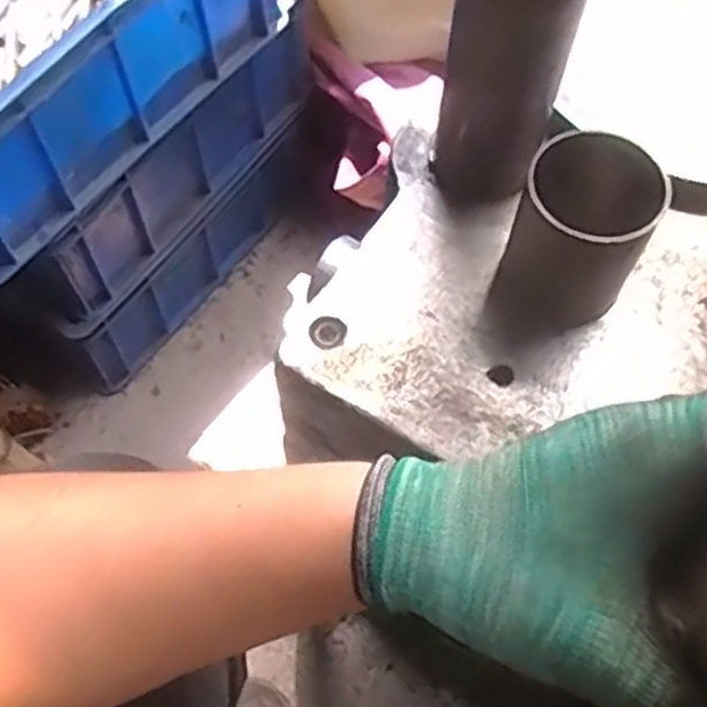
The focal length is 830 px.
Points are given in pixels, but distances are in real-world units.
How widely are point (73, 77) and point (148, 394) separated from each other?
39.8 centimetres

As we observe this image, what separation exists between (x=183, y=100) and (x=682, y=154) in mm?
438

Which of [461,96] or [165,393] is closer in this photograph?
[461,96]

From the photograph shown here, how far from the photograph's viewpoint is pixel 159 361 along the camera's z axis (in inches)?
37.76

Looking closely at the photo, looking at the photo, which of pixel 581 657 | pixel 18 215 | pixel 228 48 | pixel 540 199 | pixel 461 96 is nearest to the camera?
pixel 581 657

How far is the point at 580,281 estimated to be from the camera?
44.3cm

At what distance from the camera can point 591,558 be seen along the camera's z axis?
25.2 centimetres

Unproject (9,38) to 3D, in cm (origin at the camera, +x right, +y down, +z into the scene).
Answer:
(-33.0, -30.1, 79.8)

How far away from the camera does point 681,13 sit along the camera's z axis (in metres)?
0.566

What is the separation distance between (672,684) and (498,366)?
0.246m

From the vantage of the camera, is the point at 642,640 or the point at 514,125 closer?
the point at 642,640

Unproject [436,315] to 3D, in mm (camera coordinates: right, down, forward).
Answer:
(48, -21, 488)

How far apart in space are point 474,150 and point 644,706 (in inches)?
13.62

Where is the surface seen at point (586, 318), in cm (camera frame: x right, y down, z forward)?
(13.2, -1.9, 47.7)

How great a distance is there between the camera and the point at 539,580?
254 mm

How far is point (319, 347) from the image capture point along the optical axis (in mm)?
479

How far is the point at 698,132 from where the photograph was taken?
0.532 m

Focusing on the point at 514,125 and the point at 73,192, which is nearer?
the point at 514,125

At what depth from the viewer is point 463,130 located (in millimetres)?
497

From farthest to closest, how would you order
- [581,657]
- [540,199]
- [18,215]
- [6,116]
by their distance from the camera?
[18,215]
[6,116]
[540,199]
[581,657]

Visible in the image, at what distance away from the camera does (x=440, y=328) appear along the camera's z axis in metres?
0.484

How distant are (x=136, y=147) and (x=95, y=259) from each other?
0.117m

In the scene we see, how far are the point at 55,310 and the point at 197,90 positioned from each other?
0.938ft
